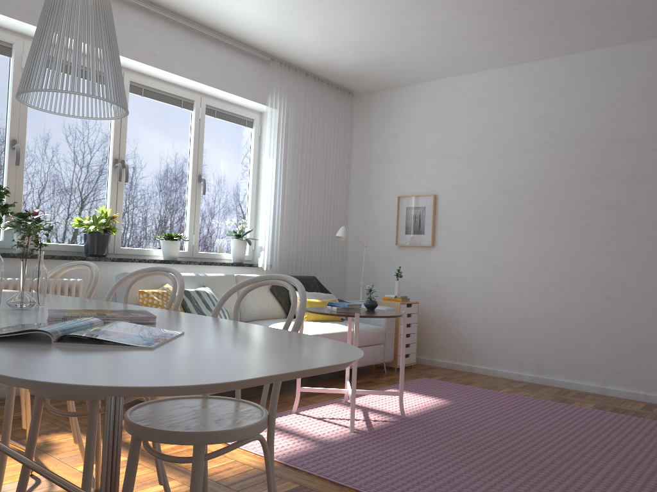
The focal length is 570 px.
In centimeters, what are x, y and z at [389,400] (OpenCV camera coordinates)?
(44, 103, 405)

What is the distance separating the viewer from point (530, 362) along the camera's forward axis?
509 centimetres

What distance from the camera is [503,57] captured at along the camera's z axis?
5.13 meters

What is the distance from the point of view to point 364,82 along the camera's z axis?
6.03m

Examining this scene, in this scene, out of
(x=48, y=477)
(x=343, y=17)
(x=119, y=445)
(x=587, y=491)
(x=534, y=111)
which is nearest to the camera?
(x=119, y=445)

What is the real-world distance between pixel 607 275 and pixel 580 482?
2.55 m

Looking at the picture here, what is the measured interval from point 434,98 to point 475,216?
1.32 meters

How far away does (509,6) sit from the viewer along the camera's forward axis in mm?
4150

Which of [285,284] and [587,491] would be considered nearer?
[285,284]

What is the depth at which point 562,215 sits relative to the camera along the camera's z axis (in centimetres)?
496

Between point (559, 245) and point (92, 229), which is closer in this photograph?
point (92, 229)

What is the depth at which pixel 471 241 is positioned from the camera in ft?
18.0

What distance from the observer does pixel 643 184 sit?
457cm

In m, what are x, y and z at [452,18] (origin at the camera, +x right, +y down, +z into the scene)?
(0.95, -1.83, 4.39)

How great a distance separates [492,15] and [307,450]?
342 centimetres

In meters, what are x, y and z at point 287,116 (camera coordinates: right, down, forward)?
(-0.40, -1.36, 5.54)

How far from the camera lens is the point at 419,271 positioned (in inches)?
230

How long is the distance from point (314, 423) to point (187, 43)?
10.6 ft

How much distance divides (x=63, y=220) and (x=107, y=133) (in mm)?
775

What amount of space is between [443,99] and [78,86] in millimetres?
4776

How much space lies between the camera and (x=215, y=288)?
14.8 ft

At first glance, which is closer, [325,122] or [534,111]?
[534,111]

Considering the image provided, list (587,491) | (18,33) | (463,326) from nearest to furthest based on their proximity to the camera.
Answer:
(587,491) < (18,33) < (463,326)
